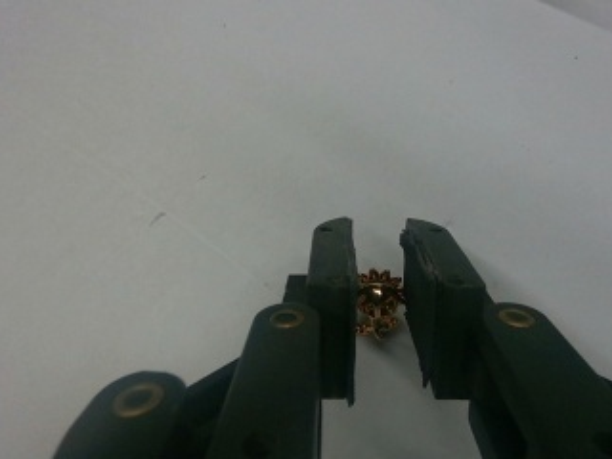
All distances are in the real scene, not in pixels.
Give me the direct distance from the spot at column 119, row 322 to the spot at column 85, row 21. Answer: 0.12 m
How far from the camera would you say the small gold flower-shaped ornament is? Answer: 0.10 m
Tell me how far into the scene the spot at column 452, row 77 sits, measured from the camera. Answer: 0.14 m
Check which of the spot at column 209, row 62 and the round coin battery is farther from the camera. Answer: Can't see any round coin battery
